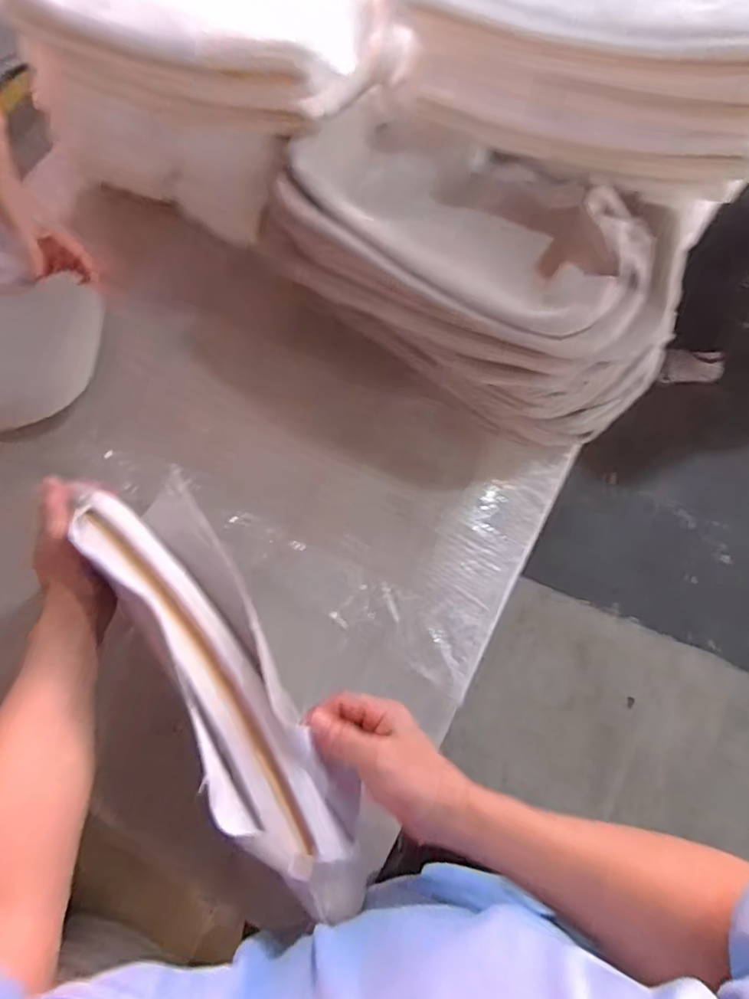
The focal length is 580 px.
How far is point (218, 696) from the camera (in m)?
0.44
